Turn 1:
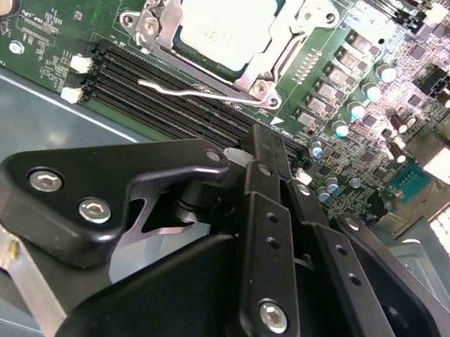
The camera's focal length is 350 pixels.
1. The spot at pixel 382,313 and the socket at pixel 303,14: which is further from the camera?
The socket at pixel 303,14 is farther.
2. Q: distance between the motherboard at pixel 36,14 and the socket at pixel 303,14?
Around 0.145 metres, point to point.
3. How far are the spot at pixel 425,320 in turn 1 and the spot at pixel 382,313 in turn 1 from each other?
My estimate is 0.019 metres.
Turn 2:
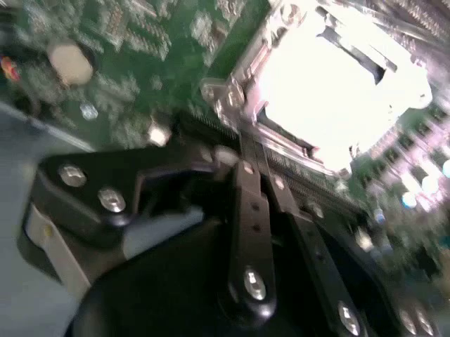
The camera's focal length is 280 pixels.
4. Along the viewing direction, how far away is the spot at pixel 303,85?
The spot at pixel 303,85 sits about 0.135 metres away.
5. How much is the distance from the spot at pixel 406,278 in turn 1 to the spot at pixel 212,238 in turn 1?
About 0.058 metres apart.
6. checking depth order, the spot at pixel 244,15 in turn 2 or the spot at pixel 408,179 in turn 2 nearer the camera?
That's the spot at pixel 244,15 in turn 2.
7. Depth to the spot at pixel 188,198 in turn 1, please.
Depth: 0.108 metres.
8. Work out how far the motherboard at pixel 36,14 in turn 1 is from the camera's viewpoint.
The motherboard at pixel 36,14 in turn 1 sits about 0.194 metres away.
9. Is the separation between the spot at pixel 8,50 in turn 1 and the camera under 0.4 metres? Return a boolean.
True
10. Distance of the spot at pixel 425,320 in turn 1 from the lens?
Close to 0.084 metres.
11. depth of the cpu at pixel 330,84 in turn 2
The camera is 0.134 metres from the cpu at pixel 330,84 in turn 2.
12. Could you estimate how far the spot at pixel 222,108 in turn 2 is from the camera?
Its depth is about 0.148 metres.
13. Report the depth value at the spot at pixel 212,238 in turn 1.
It's 0.086 metres away.
